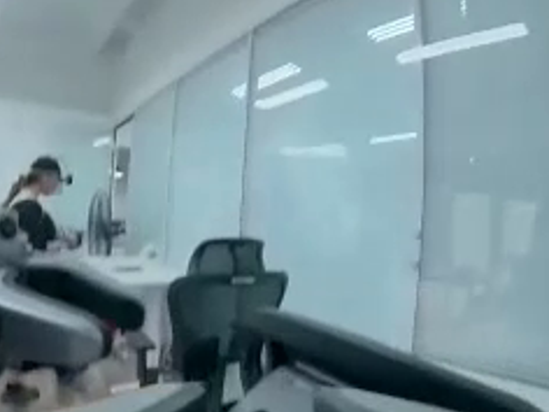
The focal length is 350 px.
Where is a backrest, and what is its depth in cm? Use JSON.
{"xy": [219, 257], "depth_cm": 133.0}
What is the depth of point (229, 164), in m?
2.239
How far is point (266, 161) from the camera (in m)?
1.942
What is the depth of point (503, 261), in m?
1.015
